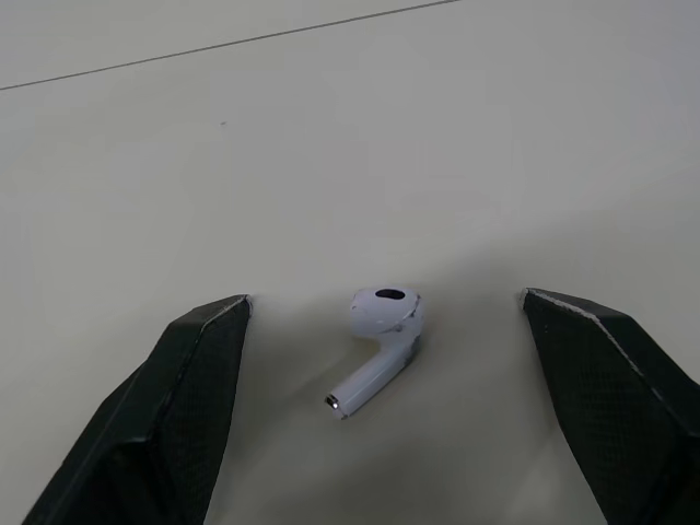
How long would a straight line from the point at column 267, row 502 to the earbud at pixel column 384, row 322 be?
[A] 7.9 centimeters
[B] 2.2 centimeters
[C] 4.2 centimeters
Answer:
[C] 4.2 centimeters
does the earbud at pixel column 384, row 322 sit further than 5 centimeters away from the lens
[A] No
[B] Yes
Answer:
[B] Yes
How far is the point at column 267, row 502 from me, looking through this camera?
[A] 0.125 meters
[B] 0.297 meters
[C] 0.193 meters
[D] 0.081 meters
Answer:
[D] 0.081 meters
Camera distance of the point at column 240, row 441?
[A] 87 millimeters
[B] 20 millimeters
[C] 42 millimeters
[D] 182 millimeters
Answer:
[A] 87 millimeters
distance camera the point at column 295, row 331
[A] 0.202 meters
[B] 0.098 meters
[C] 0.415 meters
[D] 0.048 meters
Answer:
[B] 0.098 meters
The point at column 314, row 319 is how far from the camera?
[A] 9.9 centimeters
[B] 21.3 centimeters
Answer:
[A] 9.9 centimeters
